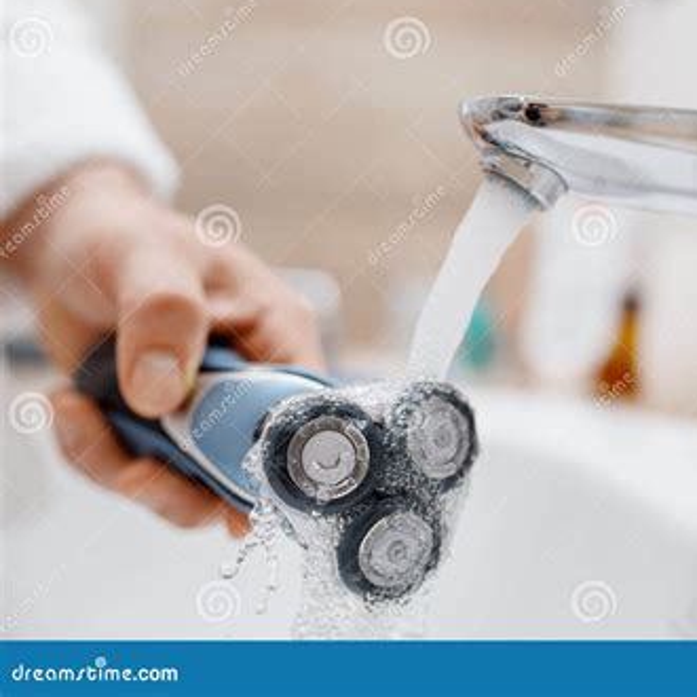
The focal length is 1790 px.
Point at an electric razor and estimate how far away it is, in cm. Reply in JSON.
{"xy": [315, 455], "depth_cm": 48.8}
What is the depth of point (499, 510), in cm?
81.1
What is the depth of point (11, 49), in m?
0.830
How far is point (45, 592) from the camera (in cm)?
75.5
